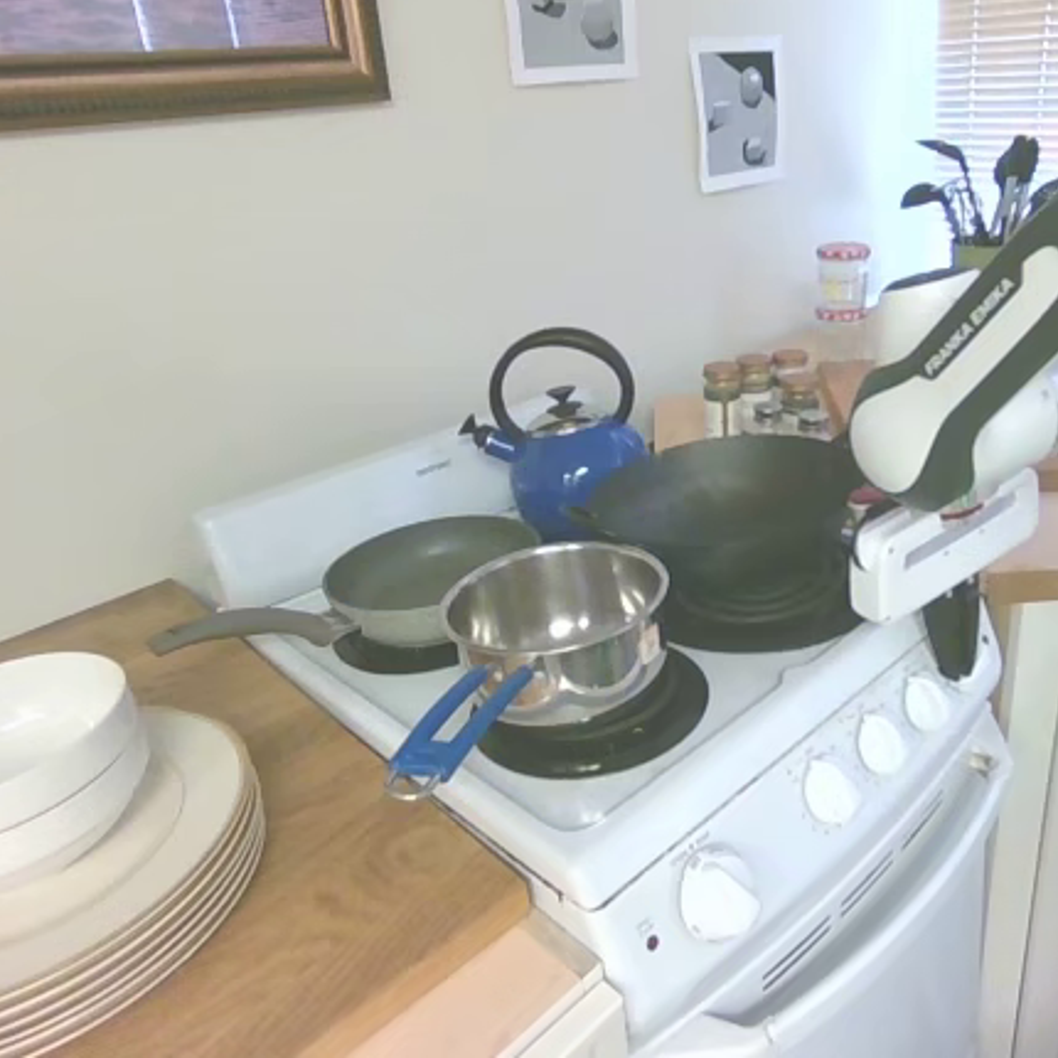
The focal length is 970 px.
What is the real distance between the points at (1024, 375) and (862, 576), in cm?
25.6
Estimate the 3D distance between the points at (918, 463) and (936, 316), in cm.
14.3
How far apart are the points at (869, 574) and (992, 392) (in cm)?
22.9
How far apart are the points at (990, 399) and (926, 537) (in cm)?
22.4
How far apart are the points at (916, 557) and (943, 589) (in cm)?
4.7
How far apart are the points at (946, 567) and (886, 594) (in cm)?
6.8
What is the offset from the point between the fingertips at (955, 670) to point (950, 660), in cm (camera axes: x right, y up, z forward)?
-0.9, 1.2, -1.6
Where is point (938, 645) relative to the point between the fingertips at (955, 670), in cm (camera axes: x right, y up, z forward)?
-1.9, 2.4, -1.3
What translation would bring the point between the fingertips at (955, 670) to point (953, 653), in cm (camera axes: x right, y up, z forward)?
-1.0, 2.0, -2.5
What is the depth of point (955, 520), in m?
0.754
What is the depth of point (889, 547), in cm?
72.9
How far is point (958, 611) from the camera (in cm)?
80.5
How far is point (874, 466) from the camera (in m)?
0.627
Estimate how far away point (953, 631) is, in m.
0.806
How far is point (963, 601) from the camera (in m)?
0.806
